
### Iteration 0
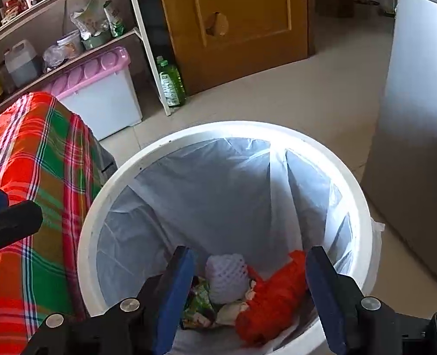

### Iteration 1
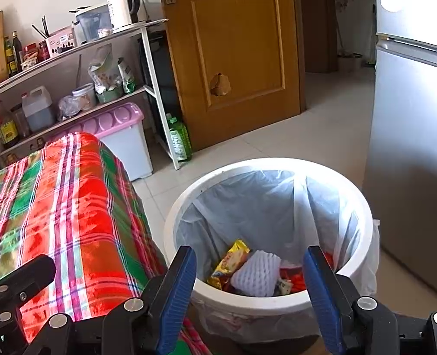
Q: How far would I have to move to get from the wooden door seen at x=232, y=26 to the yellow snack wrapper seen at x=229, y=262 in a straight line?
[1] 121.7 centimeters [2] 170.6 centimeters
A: 1
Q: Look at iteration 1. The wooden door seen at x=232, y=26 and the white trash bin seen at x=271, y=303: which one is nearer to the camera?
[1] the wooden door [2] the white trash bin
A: 2
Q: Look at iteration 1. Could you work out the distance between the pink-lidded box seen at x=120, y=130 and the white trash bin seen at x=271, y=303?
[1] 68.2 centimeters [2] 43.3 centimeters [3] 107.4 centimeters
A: 3
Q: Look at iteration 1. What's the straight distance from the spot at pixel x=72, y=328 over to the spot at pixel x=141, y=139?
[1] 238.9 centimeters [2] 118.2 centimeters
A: 2
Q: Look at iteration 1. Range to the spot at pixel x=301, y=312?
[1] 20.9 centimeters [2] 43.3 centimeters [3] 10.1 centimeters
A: 1
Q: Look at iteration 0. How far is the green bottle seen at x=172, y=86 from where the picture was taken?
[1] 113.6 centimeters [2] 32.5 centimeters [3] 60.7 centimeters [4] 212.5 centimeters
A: 1
